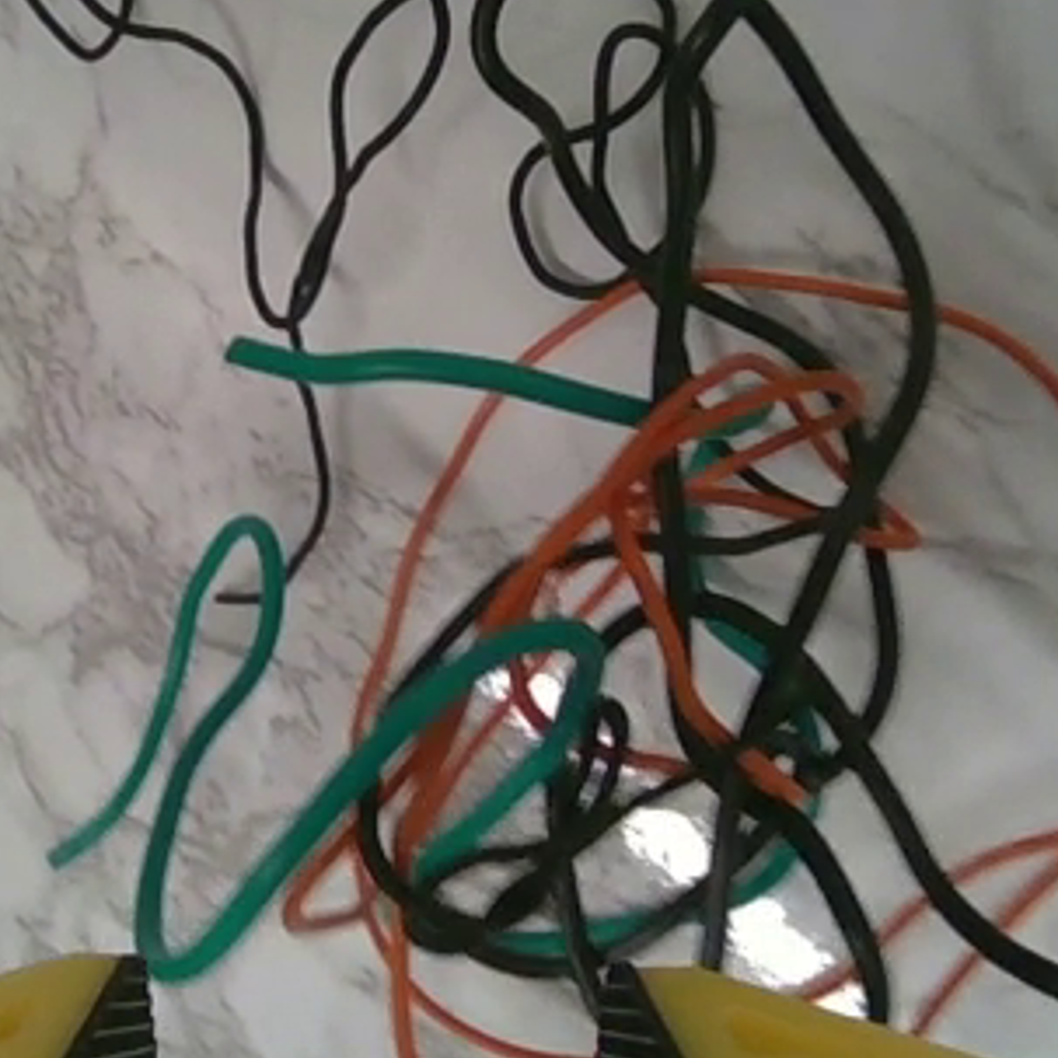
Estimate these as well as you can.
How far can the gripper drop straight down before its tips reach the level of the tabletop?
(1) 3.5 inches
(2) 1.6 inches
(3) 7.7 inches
1
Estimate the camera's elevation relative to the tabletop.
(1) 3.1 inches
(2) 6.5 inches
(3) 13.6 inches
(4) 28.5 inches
2
